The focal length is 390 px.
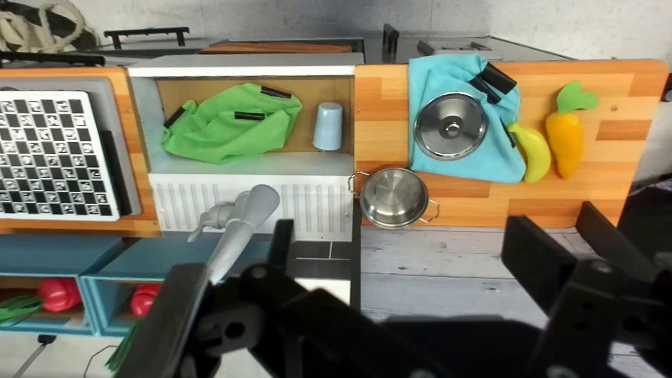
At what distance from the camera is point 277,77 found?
60.8 cm

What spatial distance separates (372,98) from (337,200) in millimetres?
172

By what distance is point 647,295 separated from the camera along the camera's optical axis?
4.38 inches

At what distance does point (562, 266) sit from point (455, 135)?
1.420 feet

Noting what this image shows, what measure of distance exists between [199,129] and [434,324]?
0.621m

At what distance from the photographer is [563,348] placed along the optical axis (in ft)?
0.244

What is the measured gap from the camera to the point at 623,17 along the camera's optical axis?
0.961 meters

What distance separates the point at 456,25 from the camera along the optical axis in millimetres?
1010

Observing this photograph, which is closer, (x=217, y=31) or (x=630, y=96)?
(x=630, y=96)

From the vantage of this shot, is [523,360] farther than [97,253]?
No

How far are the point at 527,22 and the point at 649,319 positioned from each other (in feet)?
3.513

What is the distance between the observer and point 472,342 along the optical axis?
3.43 inches

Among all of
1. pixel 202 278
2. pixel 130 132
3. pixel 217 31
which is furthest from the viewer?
pixel 217 31

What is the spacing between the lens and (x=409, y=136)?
0.552 meters

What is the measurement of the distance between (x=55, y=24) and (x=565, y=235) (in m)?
1.359

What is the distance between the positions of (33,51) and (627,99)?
4.464ft

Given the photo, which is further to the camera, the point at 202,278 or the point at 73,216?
the point at 73,216

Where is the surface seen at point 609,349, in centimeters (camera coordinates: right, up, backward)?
(5.4, -3.2, -7.6)

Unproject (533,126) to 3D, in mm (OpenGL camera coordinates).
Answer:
(272, 88, -531)

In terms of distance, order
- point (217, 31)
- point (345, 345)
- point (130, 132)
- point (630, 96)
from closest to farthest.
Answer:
1. point (345, 345)
2. point (630, 96)
3. point (130, 132)
4. point (217, 31)

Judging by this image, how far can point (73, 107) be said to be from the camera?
0.545m

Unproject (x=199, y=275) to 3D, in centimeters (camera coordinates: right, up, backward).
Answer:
(-3.8, -2.4, -10.8)

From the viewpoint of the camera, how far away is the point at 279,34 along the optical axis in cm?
105.7
